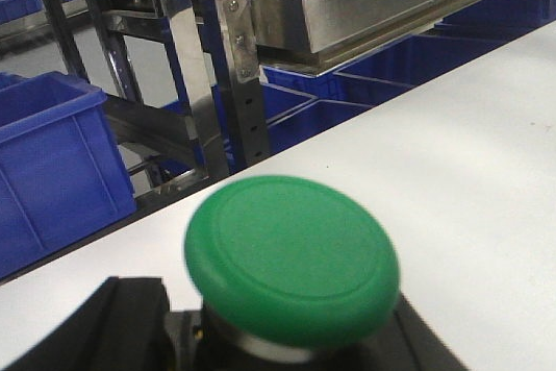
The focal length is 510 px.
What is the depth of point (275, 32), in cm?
69.2
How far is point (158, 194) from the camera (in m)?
0.740
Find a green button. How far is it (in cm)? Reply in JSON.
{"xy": [292, 257], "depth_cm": 8.7}
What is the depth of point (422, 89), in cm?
73.5
